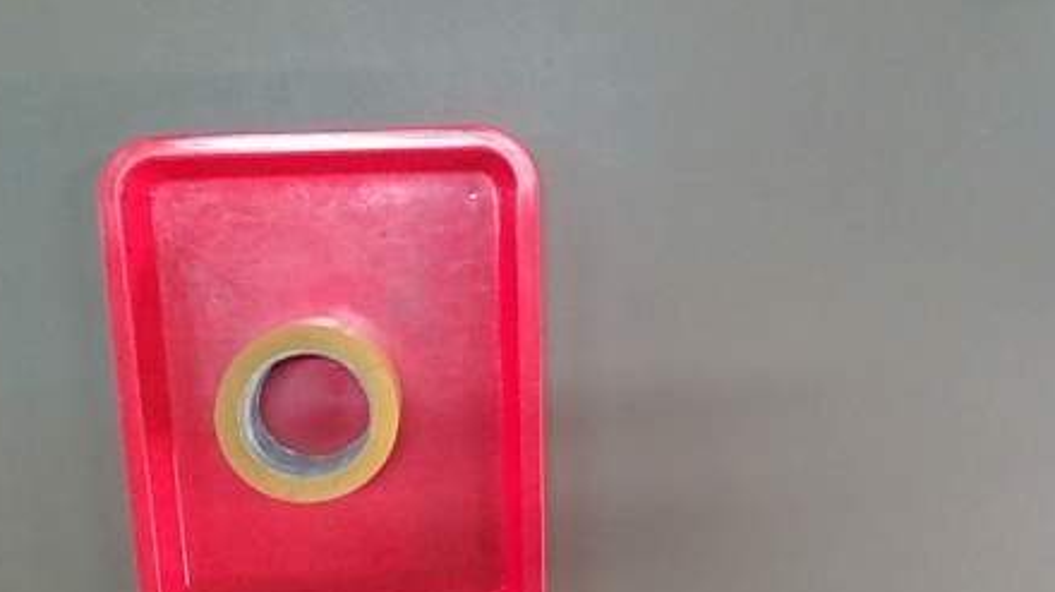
If someone assumed the tape was exactly as large as the red tray @ [392, 238], would they underestimate or overestimate the size of the tape? overestimate
Would the tape be left of centre in a horizontally flipped copy of this image? no
Photographed from the same distance, which would take up fewer pixels in the image, the red tray @ [392, 238] or the tape? the tape
Which side of the tape would you tap to send it toward the middle of the picture, right or left? left
